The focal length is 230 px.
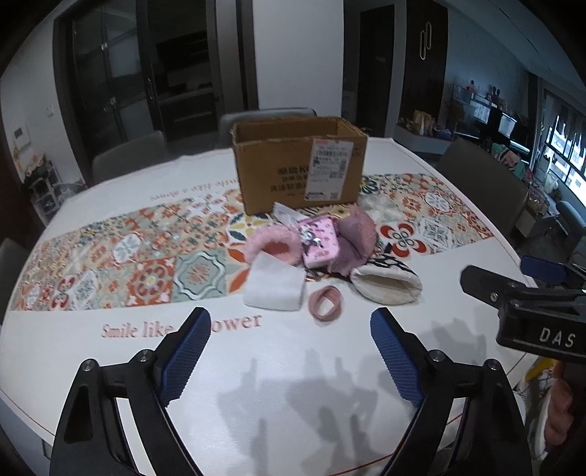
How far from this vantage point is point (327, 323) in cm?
27.6

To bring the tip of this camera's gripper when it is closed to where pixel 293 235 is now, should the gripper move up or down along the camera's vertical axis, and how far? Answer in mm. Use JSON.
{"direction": "up", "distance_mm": 53}

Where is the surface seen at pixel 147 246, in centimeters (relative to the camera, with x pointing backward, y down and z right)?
(-38.3, -0.5, -28.3)

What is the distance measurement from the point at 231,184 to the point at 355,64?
3.58 metres

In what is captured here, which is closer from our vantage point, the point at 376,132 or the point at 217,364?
the point at 217,364

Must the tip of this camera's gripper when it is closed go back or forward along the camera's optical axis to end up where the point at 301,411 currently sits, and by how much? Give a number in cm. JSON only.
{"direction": "forward", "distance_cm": 7.1}

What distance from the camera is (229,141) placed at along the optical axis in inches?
28.12

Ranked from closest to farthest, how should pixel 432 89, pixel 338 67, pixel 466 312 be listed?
1. pixel 466 312
2. pixel 338 67
3. pixel 432 89

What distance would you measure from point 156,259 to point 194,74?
3.63 metres

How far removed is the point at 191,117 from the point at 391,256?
3448 mm

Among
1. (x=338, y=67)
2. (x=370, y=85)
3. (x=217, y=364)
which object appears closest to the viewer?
(x=217, y=364)

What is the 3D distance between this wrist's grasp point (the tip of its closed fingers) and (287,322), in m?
0.16

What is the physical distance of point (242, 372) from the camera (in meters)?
0.23

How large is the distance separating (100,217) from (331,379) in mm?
681

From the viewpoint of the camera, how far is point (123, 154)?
2.069 ft

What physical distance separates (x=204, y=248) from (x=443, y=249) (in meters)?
0.44

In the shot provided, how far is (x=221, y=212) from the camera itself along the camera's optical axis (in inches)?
17.41

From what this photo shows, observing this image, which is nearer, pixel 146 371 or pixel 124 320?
pixel 146 371

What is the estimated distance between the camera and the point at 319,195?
42.0 centimetres

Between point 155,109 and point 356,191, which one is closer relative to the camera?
point 356,191

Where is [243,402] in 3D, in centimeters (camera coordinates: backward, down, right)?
(-20.8, 17.4, -5.3)

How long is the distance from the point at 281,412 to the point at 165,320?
0.659ft

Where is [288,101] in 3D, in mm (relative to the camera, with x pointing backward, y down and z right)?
(-1274, -989, -10)

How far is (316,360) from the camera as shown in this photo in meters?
0.24

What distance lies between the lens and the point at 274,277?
12.00 inches

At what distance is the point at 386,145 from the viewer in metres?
0.71

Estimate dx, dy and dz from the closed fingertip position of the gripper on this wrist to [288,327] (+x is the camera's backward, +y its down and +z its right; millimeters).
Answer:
(-144, 65, -2)
